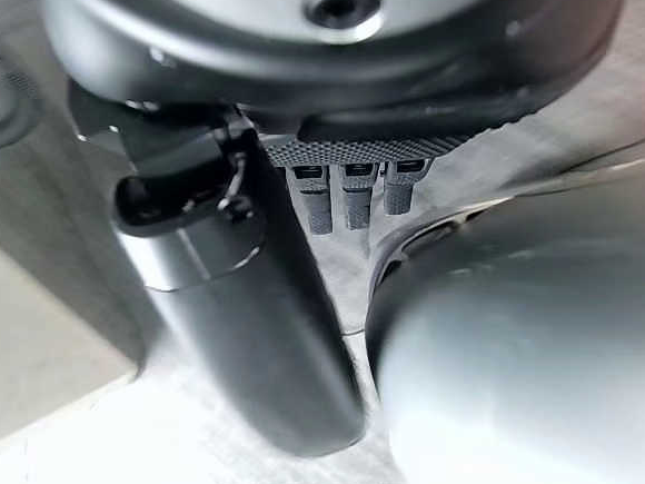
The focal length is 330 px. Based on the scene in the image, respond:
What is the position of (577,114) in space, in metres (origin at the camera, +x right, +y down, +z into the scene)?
(0.394, -0.197, 0.533)

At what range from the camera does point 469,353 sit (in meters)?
0.087

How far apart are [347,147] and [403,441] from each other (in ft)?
0.209

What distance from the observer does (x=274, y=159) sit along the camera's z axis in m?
0.088

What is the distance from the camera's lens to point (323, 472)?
76.1 cm

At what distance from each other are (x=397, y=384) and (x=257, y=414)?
35mm

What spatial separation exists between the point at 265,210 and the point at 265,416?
5.1 cm

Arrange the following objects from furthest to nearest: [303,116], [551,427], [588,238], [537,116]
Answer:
1. [537,116]
2. [588,238]
3. [303,116]
4. [551,427]

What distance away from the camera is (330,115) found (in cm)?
6.6

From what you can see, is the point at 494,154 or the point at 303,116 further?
the point at 494,154

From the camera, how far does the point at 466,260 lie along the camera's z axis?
0.349 ft

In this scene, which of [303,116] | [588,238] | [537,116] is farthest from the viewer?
[537,116]

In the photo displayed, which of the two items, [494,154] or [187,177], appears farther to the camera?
[494,154]

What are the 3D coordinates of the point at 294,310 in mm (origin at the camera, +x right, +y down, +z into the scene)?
(-6, 15, 71)

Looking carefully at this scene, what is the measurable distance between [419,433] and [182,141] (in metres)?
0.068

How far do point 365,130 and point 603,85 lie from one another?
649 millimetres

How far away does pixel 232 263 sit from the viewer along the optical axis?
61mm

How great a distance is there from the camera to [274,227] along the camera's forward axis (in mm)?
67

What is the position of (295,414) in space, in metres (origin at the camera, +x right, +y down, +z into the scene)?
(-0.007, 0.042, 0.080)

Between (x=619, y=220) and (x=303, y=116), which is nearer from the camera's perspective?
(x=303, y=116)

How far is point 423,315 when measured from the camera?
10.1 cm

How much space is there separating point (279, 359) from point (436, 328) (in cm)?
4.8

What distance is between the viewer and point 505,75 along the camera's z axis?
0.184 feet
